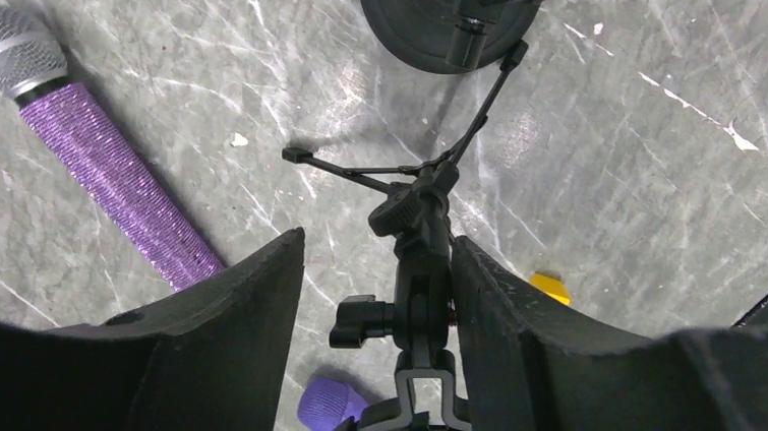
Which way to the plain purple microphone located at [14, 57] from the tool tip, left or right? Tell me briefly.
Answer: Left, judging by the image.
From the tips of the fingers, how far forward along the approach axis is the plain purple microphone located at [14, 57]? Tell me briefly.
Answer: Something like 15.6 centimetres.
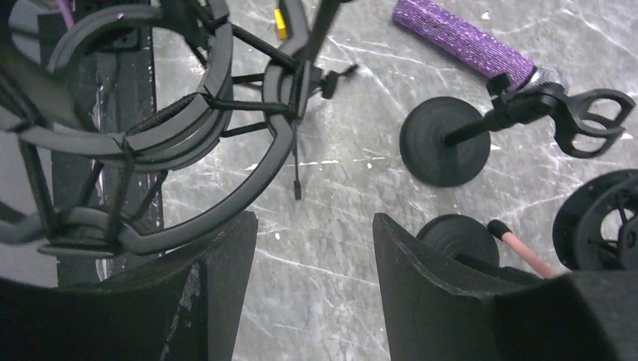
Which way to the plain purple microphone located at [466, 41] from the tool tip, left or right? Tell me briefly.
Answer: Right, judging by the image.
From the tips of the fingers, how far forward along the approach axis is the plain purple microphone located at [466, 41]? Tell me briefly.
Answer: Something like 30.0 centimetres.
